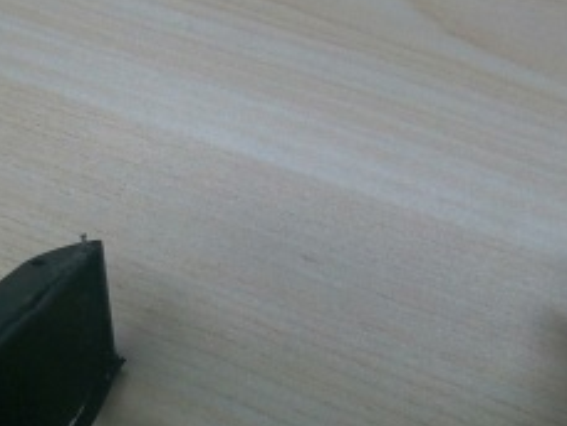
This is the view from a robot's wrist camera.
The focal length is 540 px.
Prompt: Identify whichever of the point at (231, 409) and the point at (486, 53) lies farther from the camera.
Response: The point at (486, 53).

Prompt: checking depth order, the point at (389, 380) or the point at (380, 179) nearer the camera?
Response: The point at (389, 380).

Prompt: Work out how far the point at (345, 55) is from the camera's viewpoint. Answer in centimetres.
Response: About 13.5 centimeters.

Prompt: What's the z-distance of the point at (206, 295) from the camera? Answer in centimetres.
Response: About 10.6 centimeters.

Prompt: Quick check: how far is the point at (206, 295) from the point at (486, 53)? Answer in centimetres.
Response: About 9.1 centimeters.

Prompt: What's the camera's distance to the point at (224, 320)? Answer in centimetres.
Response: About 10.3 centimeters.

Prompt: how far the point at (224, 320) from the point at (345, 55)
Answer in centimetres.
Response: About 7.3 centimeters.

